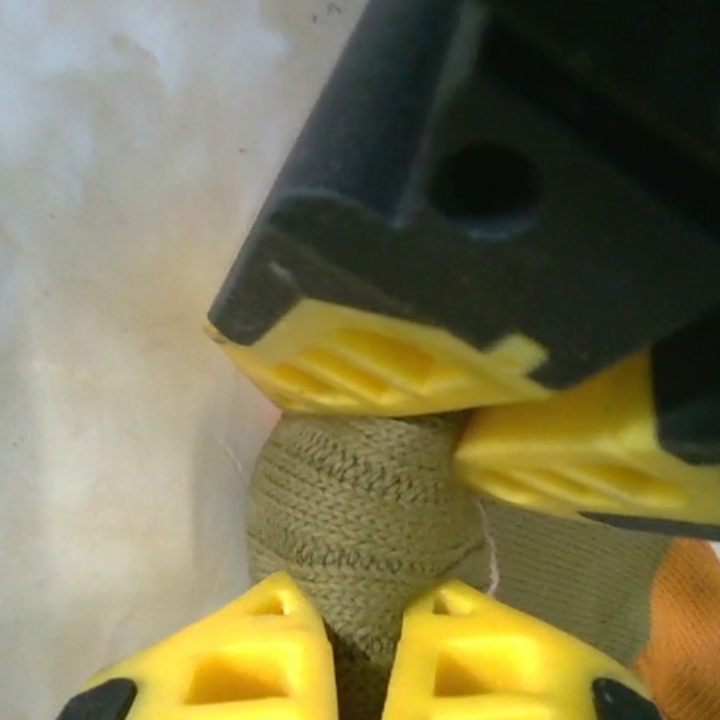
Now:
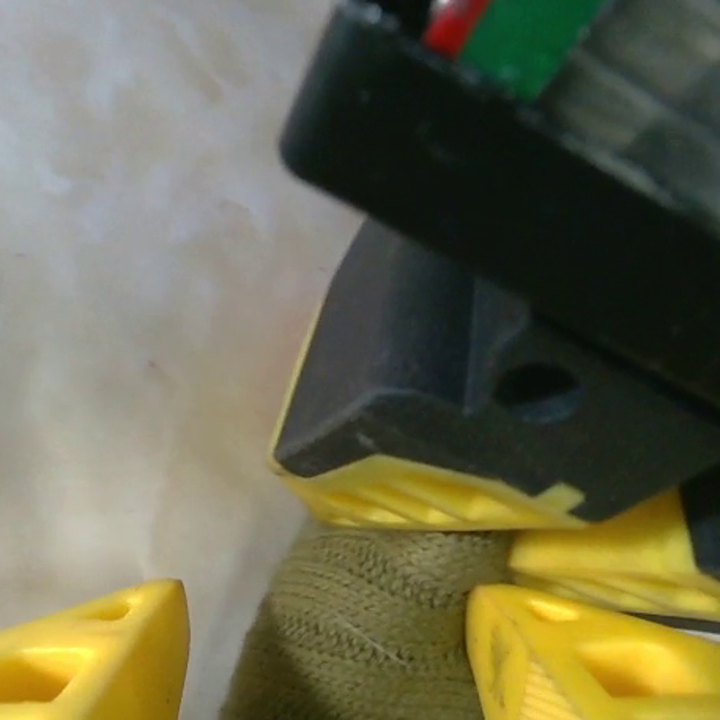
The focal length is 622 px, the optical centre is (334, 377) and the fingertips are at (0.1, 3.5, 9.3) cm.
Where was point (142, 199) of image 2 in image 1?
[5, 4]
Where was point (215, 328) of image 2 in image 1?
[88, 192]
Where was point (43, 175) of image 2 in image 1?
out of view
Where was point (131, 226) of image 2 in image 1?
out of view
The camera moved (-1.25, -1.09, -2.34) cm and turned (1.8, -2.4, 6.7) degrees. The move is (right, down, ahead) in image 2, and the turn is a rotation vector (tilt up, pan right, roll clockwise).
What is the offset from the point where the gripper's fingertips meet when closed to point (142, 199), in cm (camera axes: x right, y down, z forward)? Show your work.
In image 1: (5, 4)
Lens distortion: small
Corrected for the turn = (5, 4) rotated by (-1.8, 2.4, -6.7) degrees = (5, 75)
Shift in x = 5 − 142 = -137 px
Pixels from centre = 5 − 334 = -329 px
Depth = (focal length × move right − pixels from centre × move ahead) / shift = (622 × (-1.25) − (-329) × (-2.34)) / (-137) = (-777.5 − 769.86) / (-137) = -1547.36 / (-137) = 11.3 cm
Right of the camera = (x − centre x) × depth / focal length = (142 − 334) × 11.3 / 622 = -3.5 cm
Down from the camera = (y − centre y) × depth / focal length = (199 − 377) × 11.3 / 622 = -3.2 cm
Offset = (right, down, depth) − fingertips = (-3.5, -3.2, 11.3) − (0.1, 3.5, 9.3) = (-3.6, -6.7, 2.0) cm
Would closing now pinch that exact spot? no
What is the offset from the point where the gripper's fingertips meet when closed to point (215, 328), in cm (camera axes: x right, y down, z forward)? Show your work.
In image 1: (88, 192)
Lens distortion: small
Corrected for the turn = (88, 192) rotated by (-1.8, 2.4, -6.7) degrees = (101, 243)
Shift in x = 101 − 215 = -114 px
Pixels from centre = 101 − 334 = -233 px
Depth = (focal length × move right − pixels from centre × move ahead) / shift = (622 × (-1.25) − (-233) × (-2.34)) / (-114) = (-777.5 − 545.22) / (-114) = -1322.72 / (-114) = 11.6 cm
Right of the camera = (x − centre x) × depth / focal length = (215 − 334) × 11.6 / 622 = -2.2 cm
Down from the camera = (y − centre y) × depth / focal length = (328 − 377) × 11.6 / 622 = -0.9 cm
Offset = (right, down, depth) − fingertips = (-2.2, -0.9, 11.6) − (0.1, 3.5, 9.3) = (-2.3, -4.4, 2.3) cm
Would closing now pinch that exact spot? no
